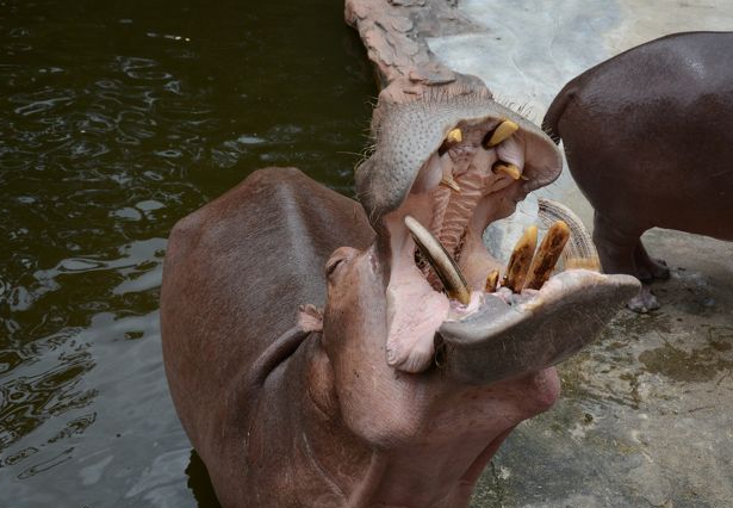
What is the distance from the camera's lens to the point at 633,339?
3.89 m

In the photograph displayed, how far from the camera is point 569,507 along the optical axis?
2.97 m

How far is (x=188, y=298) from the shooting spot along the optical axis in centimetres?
308

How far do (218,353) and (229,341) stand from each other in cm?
5

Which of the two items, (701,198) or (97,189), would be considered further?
(97,189)

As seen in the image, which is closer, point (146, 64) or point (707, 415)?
point (707, 415)

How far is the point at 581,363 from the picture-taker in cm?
367

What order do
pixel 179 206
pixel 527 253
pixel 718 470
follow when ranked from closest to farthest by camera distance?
pixel 527 253, pixel 718 470, pixel 179 206

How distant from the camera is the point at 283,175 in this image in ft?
10.6

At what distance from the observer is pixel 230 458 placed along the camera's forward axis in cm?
258

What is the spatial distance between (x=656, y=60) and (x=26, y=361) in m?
2.71

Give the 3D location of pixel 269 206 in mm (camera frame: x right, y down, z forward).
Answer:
(-293, -143, 3073)

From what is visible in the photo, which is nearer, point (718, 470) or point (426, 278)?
point (426, 278)

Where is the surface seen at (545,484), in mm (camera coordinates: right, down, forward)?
(537, 692, 3055)

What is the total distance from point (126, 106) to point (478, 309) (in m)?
4.60

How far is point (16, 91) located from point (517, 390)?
4875mm

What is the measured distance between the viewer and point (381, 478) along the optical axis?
195 cm

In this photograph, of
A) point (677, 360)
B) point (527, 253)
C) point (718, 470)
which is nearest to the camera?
point (527, 253)

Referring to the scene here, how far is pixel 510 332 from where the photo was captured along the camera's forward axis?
1479 mm

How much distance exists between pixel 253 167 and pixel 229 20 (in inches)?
78.3

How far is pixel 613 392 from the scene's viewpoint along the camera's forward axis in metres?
3.53

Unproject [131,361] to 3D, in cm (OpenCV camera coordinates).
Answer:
(-94, 43, 407)

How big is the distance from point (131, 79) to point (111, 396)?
9.01 feet
